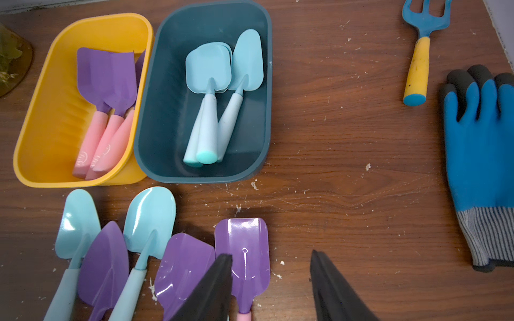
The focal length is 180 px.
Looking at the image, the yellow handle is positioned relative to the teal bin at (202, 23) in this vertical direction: down.
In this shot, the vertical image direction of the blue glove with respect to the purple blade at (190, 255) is up.
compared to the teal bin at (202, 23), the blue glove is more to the right in this shot.
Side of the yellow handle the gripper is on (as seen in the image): left
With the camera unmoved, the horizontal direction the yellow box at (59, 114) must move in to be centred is right.
